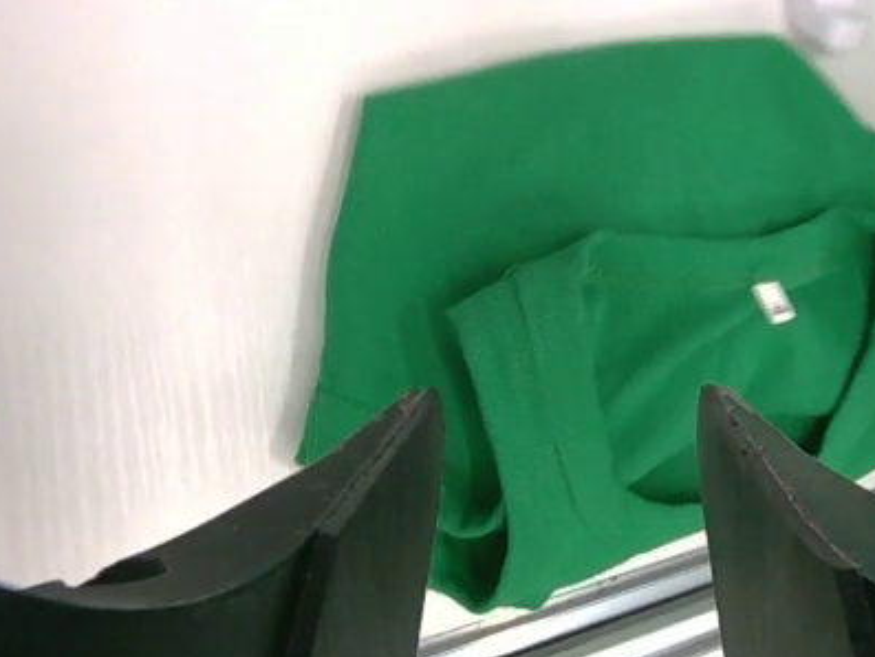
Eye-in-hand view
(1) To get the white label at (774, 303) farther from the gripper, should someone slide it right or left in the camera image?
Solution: right
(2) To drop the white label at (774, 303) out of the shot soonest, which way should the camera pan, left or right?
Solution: left
